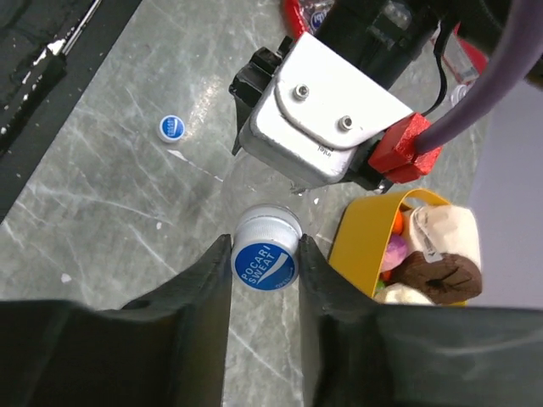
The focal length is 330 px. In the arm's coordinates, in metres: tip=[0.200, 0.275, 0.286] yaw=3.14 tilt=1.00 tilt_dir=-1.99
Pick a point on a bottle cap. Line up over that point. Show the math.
Bottle cap: at (265, 249)
Where the gripper would land: (265, 242)
Gap right in the picture ≈ -0.010 m
Gap up in the picture ≈ 0.000 m
Picture right, in the arm's axes = (cos(yaw), sin(yaw)) = (cos(3.14), sin(3.14)) = (-1.000, 0.002)
Picture up, in the arm's axes = (-sin(yaw), cos(yaw)) = (-0.002, -1.000)
Move = gap right * picture right + gap up * picture up = -0.010 * (-1.000, 0.002) + 0.000 * (-0.002, -1.000) = (0.010, 0.000) m
Target = tip + move = (0.200, 0.275) + (0.010, 0.000) = (0.210, 0.275) m
Length of the move = sqrt(0.010^2 + 0.000^2) = 0.010 m
Lined up to begin with (within 0.02 m)? 0.010 < 0.02, so yes
